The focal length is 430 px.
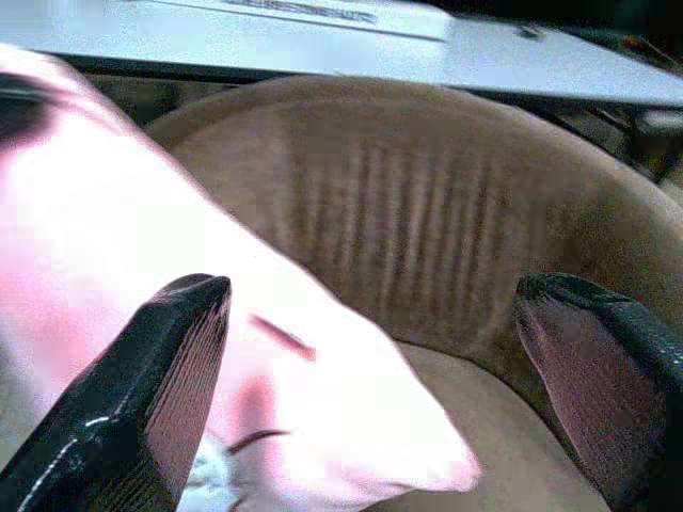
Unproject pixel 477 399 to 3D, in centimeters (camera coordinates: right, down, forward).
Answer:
(20.1, 21.6, 62.6)

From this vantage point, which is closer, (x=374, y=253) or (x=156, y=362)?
(x=156, y=362)

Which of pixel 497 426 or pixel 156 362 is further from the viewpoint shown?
pixel 497 426

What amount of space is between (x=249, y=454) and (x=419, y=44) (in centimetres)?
95.8

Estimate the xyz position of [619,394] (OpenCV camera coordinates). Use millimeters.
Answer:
(46, 23, 70)

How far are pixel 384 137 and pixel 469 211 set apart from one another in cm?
16.0

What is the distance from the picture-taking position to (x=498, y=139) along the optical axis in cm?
60.7

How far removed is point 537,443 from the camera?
0.586 meters

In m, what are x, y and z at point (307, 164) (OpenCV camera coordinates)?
(-0.044, -0.120, 0.597)

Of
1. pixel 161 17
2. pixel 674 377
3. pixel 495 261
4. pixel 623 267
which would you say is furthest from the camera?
pixel 161 17

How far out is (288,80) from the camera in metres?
0.630

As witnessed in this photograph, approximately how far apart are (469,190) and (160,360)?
1.942ft

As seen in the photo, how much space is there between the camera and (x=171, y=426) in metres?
0.068

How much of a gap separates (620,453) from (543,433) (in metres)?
0.625

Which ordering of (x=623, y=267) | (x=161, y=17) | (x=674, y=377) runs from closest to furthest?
(x=674, y=377), (x=623, y=267), (x=161, y=17)

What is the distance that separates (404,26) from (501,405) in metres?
0.819

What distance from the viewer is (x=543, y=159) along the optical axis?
59.4 centimetres

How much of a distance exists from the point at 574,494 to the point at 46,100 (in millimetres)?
662

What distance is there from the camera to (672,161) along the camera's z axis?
1.006m

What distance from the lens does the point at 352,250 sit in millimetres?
628

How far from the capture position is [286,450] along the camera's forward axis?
0.174m

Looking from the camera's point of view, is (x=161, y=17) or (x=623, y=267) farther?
(x=161, y=17)

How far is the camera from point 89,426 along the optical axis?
0.056 meters
